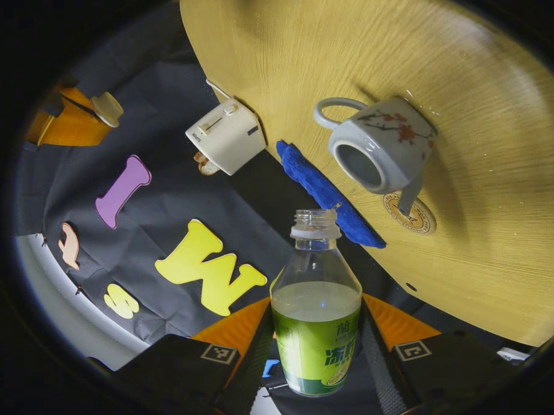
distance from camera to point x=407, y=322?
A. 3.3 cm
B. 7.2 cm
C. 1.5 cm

B.

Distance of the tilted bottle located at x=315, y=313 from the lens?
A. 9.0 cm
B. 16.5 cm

A.

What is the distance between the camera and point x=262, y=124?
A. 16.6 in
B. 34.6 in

A.

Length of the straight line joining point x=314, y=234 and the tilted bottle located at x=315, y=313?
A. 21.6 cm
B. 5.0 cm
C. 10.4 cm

B.

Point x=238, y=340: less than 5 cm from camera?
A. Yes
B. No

B.

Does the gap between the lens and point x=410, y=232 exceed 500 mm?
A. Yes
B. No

B.

